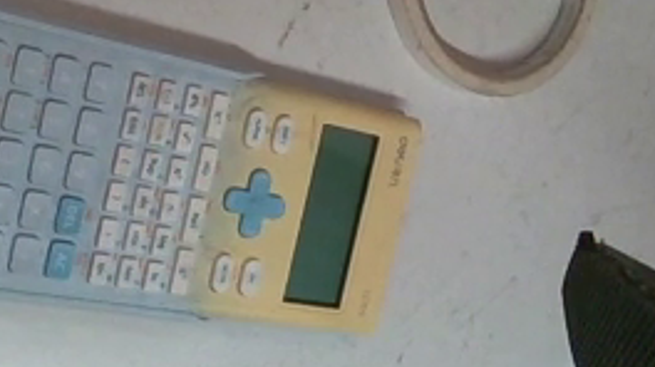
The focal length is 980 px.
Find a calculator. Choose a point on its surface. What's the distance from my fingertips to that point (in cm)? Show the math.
Where the fingertips would meet: pixel (259, 260), depth ≈ 14.9 cm
Calculator: pixel (98, 169), depth ≈ 28.2 cm
Ahead = object depth − fingertip depth = 28.2 − 14.9 = 13.3 cm
Right of the fingertips ≈ -4.8 cm
Down from the fingertips ≈ -1.0 cm
Distance = √(ahead² + right² + down²) = √(13.3² + (-4.8)² + (-1.0)²) = 14.2 cm
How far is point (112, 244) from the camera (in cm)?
28.7
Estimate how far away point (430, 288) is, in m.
0.36
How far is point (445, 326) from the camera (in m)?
0.37
